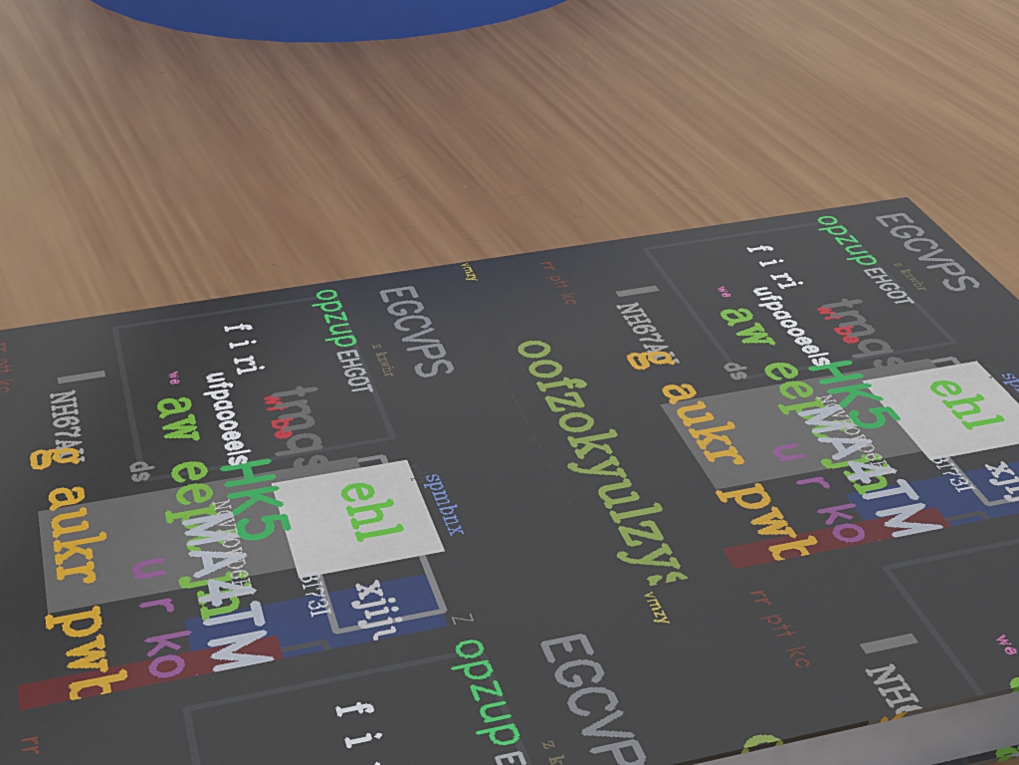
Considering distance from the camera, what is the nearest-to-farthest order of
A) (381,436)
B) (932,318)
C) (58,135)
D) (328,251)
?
(381,436)
(932,318)
(328,251)
(58,135)

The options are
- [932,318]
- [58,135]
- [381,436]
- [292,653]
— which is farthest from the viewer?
[58,135]

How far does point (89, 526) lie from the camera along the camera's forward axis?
27.9 cm

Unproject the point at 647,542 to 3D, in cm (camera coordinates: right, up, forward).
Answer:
(2.2, -2.6, 27.4)

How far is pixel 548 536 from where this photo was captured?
27.6 centimetres

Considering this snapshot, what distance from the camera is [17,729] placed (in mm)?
239

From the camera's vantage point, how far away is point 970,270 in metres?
0.348

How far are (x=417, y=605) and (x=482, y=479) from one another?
0.034 metres

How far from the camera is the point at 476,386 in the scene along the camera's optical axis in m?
0.313

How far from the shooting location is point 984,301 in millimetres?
338

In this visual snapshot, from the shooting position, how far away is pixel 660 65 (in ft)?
1.573

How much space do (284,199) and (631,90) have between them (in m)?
0.109

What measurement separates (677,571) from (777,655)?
0.024m

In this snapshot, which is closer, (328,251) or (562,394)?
(562,394)

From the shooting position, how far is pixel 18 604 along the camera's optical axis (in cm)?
26.2

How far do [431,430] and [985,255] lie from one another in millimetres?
153

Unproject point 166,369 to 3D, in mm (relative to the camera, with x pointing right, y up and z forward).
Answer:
(-64, 3, 319)

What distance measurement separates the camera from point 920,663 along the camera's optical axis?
0.250 meters

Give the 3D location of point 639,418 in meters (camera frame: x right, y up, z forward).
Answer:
(0.023, -0.007, 0.304)

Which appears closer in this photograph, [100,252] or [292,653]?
[292,653]

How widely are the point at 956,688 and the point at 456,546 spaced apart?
0.081 m

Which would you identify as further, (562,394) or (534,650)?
(562,394)

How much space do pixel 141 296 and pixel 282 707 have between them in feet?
0.500
